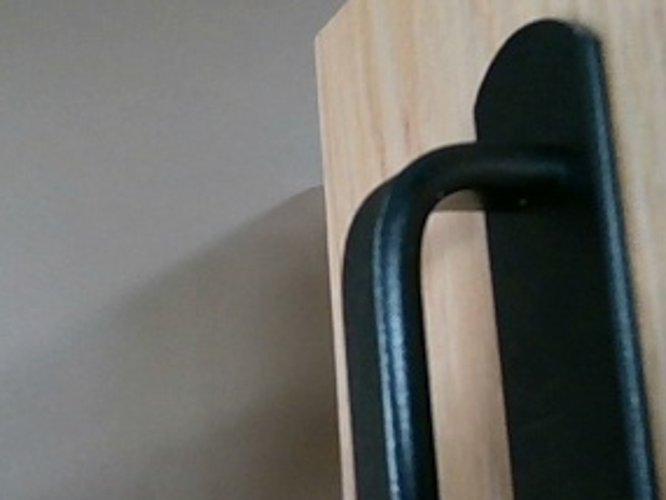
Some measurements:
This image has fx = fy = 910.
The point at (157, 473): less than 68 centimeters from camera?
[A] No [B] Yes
B
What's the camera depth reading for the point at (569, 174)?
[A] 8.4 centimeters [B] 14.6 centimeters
B
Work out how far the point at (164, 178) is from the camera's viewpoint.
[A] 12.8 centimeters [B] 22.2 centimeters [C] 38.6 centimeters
C
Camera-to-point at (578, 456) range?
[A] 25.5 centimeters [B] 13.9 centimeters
B
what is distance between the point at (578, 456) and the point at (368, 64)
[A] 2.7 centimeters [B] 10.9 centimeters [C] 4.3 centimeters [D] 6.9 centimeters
B
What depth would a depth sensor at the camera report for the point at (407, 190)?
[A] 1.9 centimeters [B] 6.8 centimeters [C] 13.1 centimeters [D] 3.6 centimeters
C
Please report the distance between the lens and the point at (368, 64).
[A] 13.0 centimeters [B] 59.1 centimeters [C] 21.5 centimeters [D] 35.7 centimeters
C
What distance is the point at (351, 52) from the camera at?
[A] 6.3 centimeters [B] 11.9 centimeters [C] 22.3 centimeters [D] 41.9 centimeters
C
